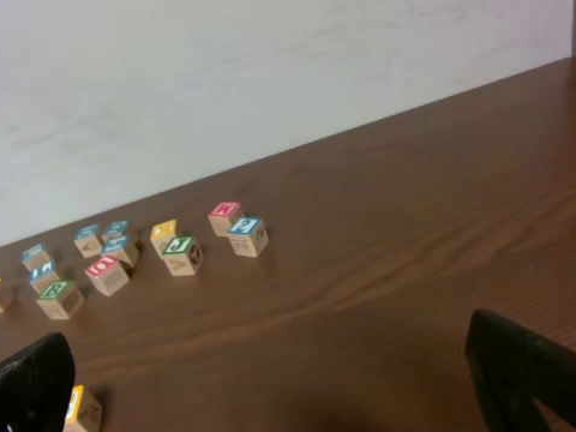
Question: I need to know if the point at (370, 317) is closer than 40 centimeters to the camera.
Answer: Yep.

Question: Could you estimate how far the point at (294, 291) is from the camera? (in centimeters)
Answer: Estimated at 35.2 centimeters.

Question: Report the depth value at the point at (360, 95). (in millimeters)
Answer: About 604 millimeters from the camera.

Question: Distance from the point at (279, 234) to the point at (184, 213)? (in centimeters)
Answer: Just about 16.8 centimeters.

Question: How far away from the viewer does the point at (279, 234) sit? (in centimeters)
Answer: The point at (279, 234) sits about 43.3 centimeters away.

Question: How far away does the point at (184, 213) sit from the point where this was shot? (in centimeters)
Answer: The point at (184, 213) sits about 53.2 centimeters away.

